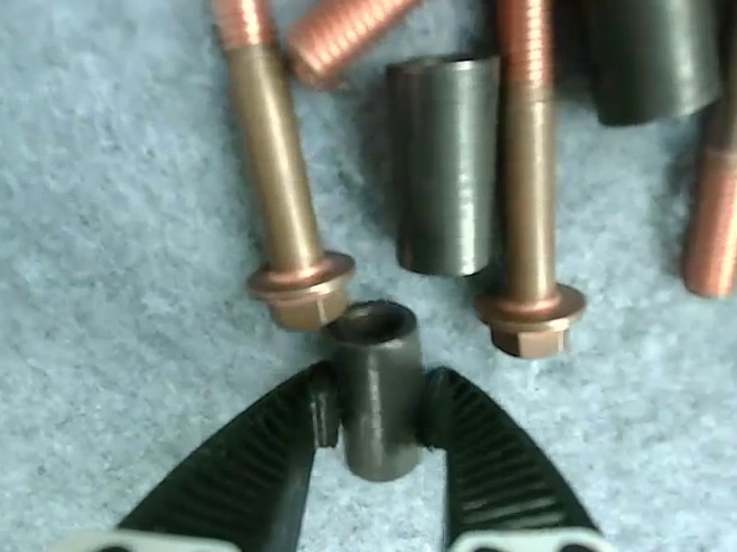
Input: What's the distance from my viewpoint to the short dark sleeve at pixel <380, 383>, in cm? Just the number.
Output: 10.1
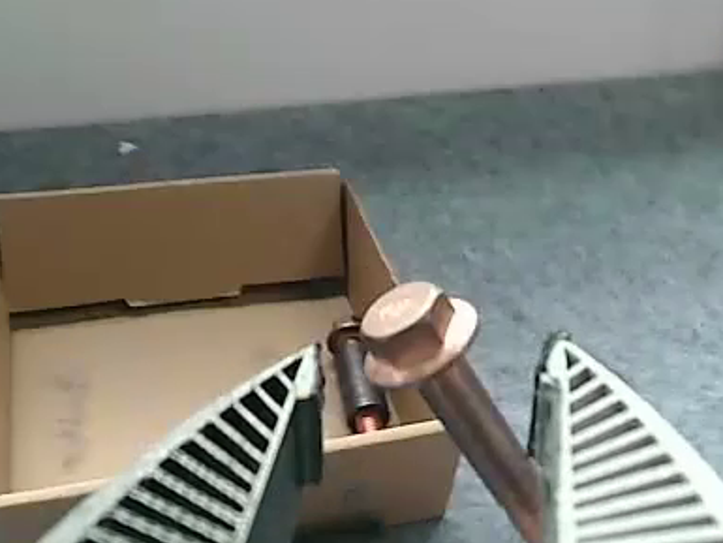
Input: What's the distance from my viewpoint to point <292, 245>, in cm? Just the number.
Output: 38.6
